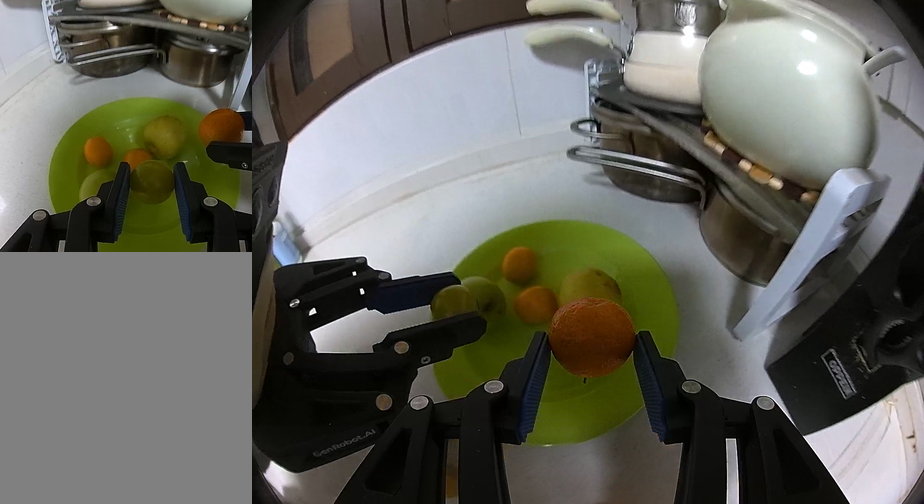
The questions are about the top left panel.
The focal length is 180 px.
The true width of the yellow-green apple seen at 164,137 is 0.05 m.
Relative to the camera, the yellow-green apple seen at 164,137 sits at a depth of 0.19 m.
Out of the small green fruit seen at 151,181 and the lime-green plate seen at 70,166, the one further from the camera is the lime-green plate.
